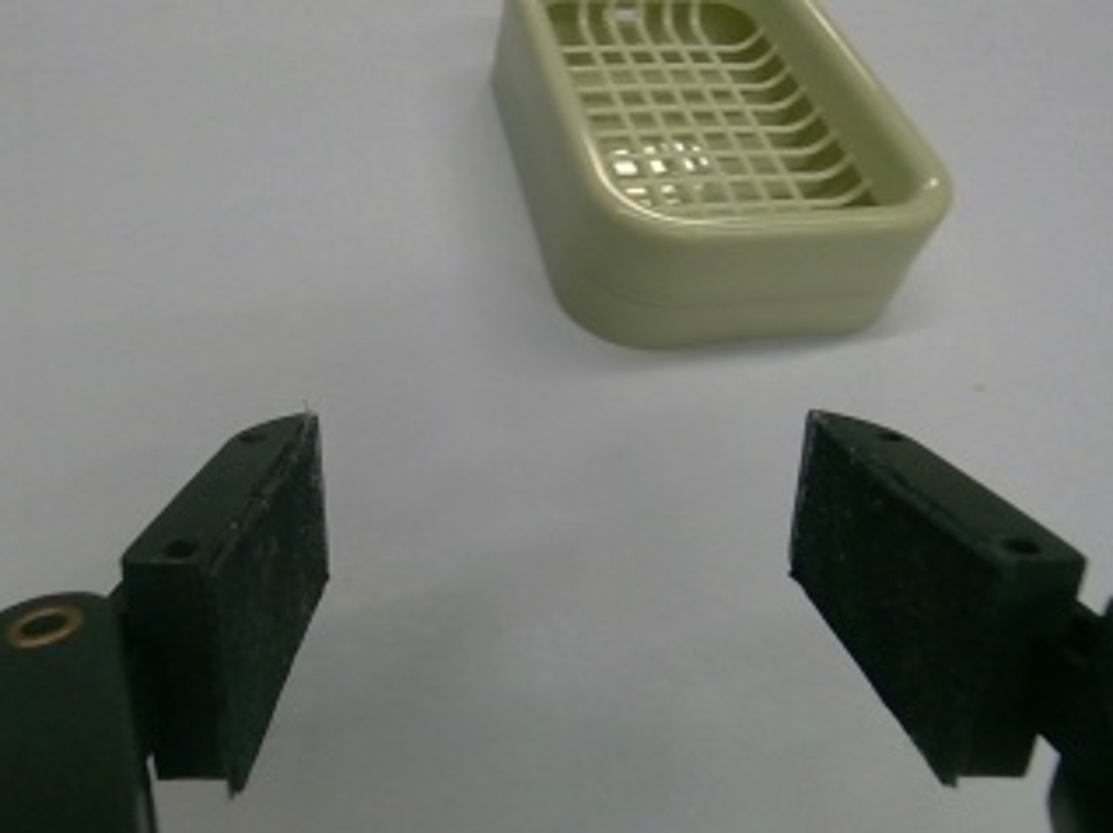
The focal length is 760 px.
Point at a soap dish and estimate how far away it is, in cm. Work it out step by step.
Location: (733, 176)
Edge pixels: (519, 173), (943, 173)
Size in the image = 943 - 519 = 424 px
Real size ~ 9.6 cm
Distance from the camera = focal length * real size / size in the image = 760 * 9.6 / 424 = 17.2 cm
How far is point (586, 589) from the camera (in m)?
0.14
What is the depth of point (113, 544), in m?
0.14
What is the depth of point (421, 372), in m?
0.17
